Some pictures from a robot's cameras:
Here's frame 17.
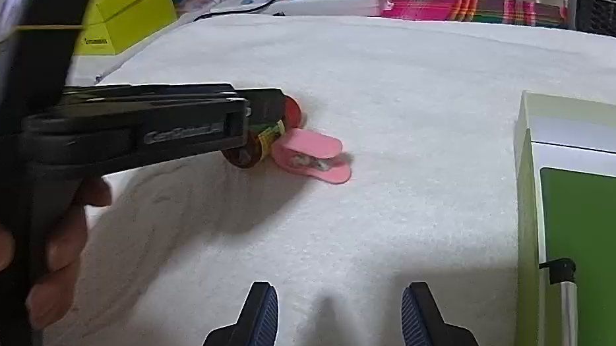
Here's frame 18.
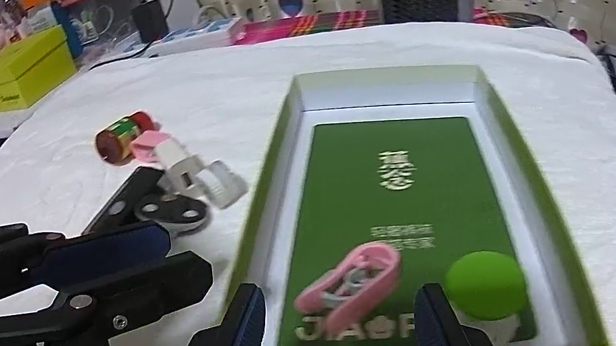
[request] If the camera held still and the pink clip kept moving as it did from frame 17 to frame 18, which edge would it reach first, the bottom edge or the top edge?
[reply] the bottom edge
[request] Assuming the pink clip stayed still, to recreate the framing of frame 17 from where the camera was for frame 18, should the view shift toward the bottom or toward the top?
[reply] toward the bottom
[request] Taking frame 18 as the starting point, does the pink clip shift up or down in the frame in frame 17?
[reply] up
